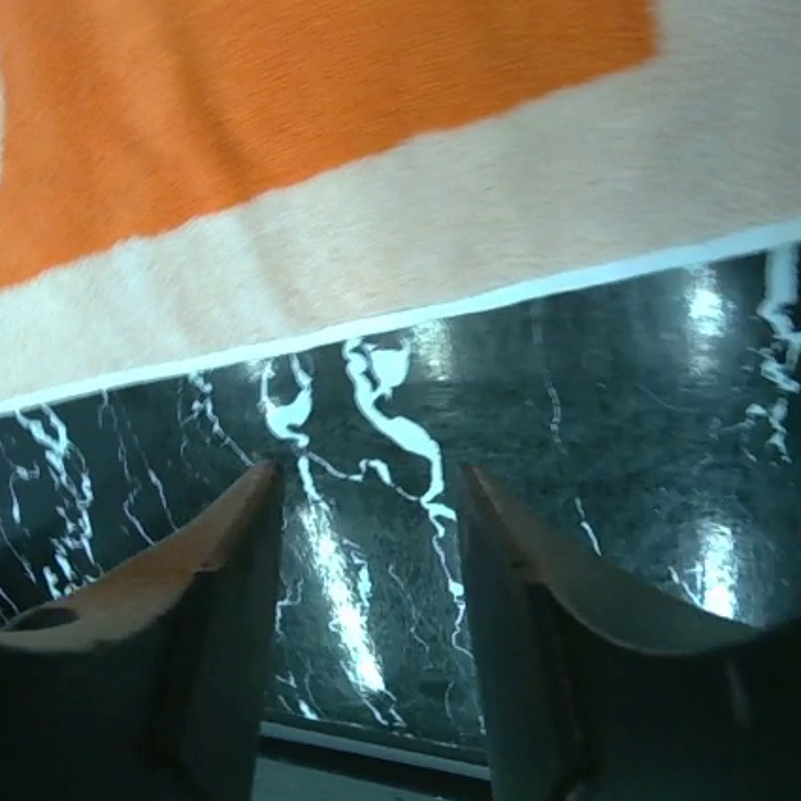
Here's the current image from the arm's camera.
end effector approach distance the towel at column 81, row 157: 12.2 centimetres
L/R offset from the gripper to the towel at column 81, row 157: left by 9.1 centimetres
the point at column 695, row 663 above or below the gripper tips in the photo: below
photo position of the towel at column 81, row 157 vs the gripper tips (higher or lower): higher
